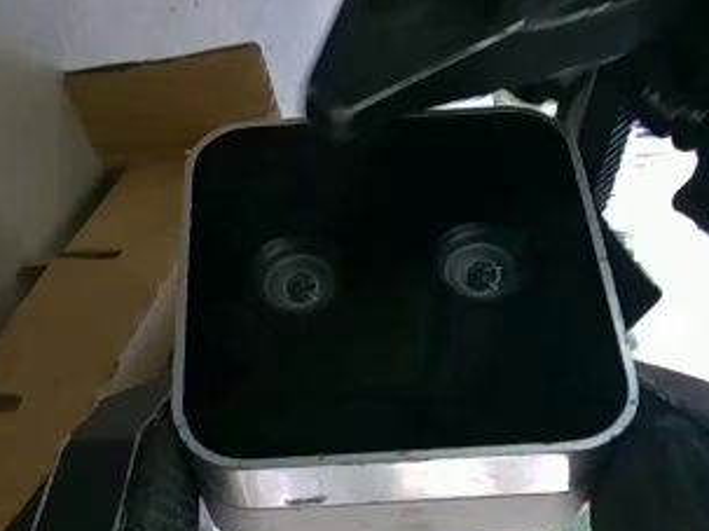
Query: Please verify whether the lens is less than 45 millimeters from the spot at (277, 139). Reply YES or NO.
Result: NO.
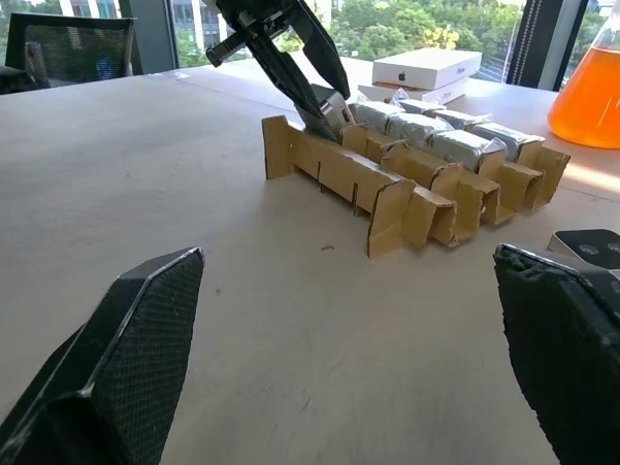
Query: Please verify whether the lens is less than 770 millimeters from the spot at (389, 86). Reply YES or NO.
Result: YES.
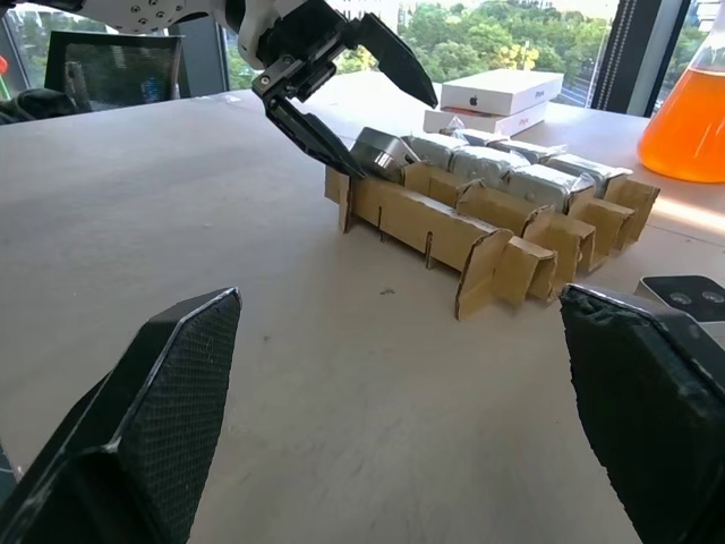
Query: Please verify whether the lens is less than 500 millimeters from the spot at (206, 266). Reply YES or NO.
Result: YES.
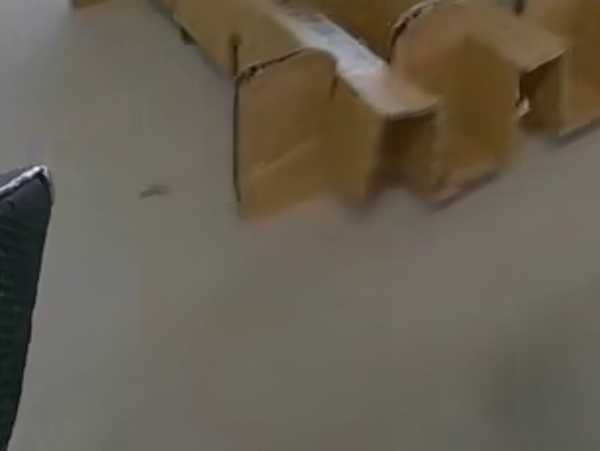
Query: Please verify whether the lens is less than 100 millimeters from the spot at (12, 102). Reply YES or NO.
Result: NO.
